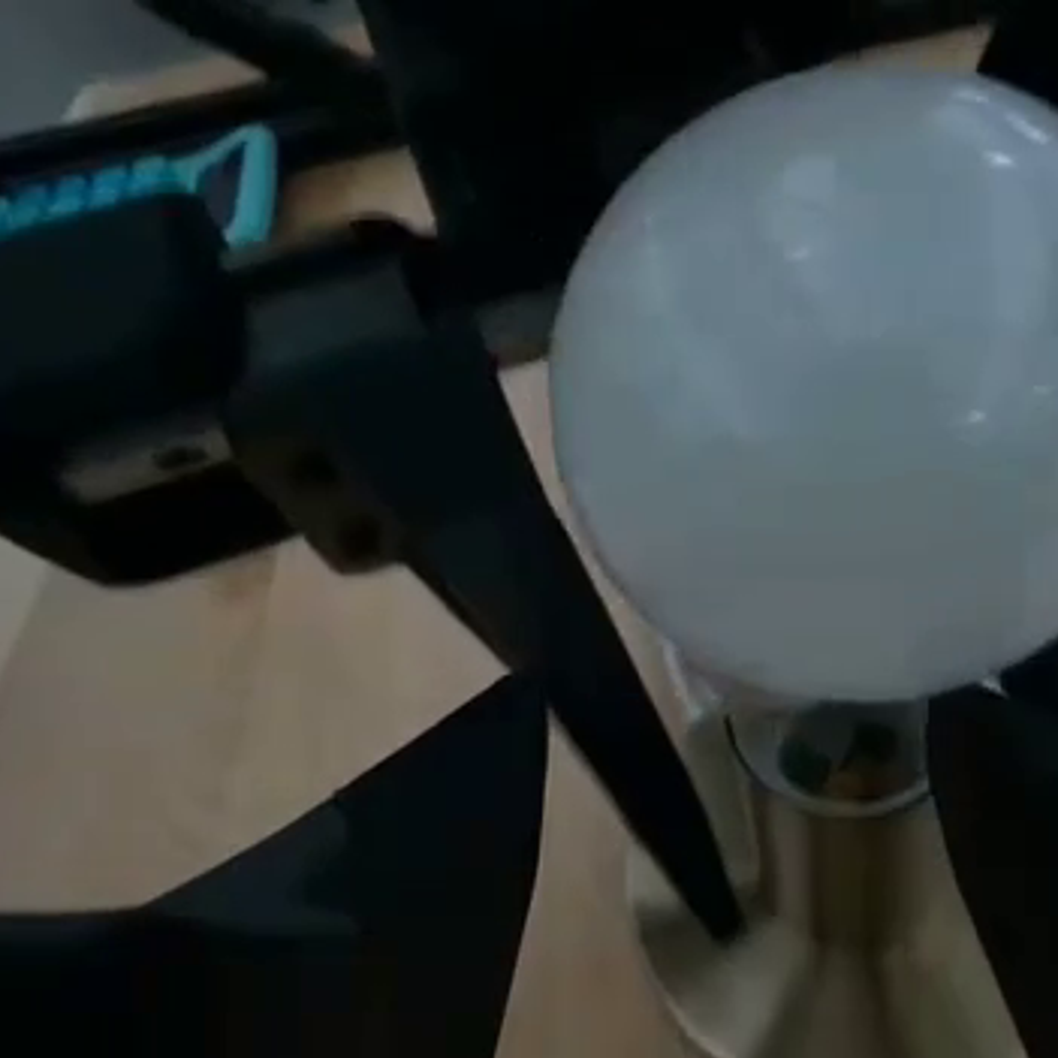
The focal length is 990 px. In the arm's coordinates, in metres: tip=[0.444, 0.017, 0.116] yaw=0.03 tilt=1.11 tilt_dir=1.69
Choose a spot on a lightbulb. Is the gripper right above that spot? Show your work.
Lightbulb: pixel (869, 360)
Going straight down, the gripper lands at: (805, 1024)
Gap right in the image ≈ 0.015 m
Gap up in the image ≈ -0.002 m
Image right, in the arm's axes = (cos(yaw), sin(yaw)) = (cos(0.03), sin(0.03)) = (1.000, 0.030)
Image up, in the arm's axes = (-sin(yaw), cos(yaw)) = (-0.030, 1.000)
Move = gap right · image right + gap up · image up = 0.015 · (1.000, 0.030) + (-0.002) · (-0.030, 1.000) = (0.015, -0.002) m
New position = tip + move = (0.444, 0.017) + (0.015, -0.002) = (0.459, 0.015) m
Distance to move = √(0.015² + (-0.002)²) = 0.015 m
Lined up (within 0.02 m)? 0.015 < 0.02, so yes
